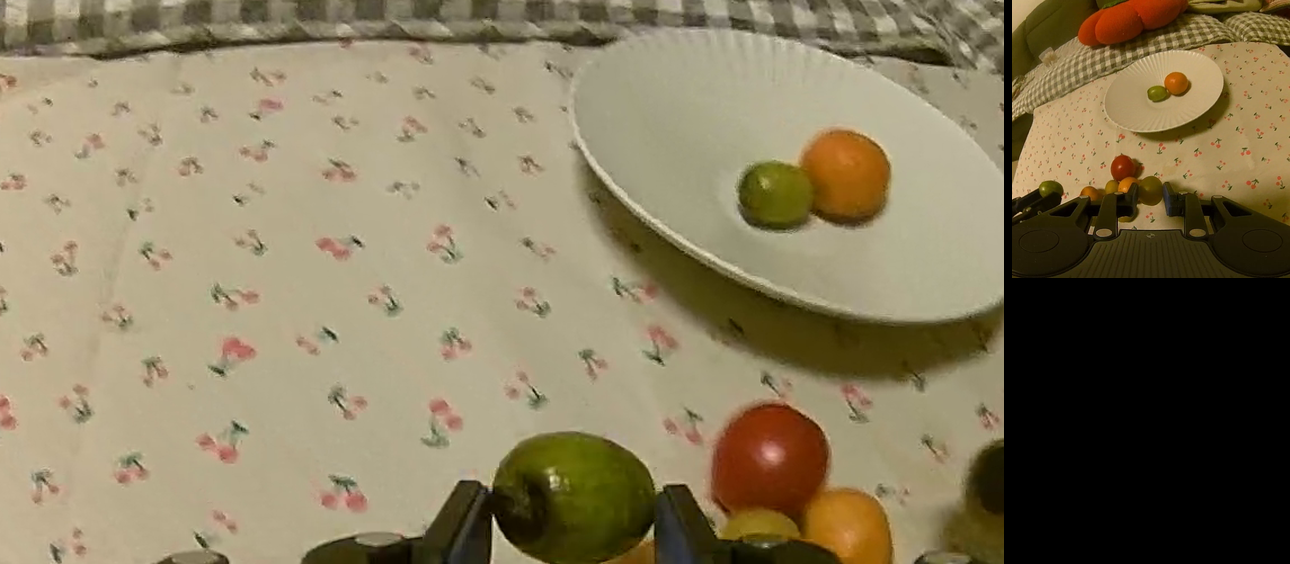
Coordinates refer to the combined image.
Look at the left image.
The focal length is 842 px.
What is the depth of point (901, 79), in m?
0.480
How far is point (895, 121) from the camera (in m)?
0.405
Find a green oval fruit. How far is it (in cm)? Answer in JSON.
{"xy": [577, 498], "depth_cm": 14.1}
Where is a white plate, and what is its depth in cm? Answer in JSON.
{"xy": [677, 112], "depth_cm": 38.7}
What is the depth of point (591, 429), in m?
0.273
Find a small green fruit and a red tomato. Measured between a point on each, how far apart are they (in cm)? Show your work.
Small green fruit: pixel (774, 193), depth ≈ 35.0 cm
Red tomato: pixel (769, 453), depth ≈ 24.3 cm
Offset in the image plane ≈ 9.6 cm
Depth offset = 35.0 - 24.3 = 10.7 cm
Distance = √(offset in the image plane² + depth offset²) = √(9.6² + 10.7²) = 14.4 cm
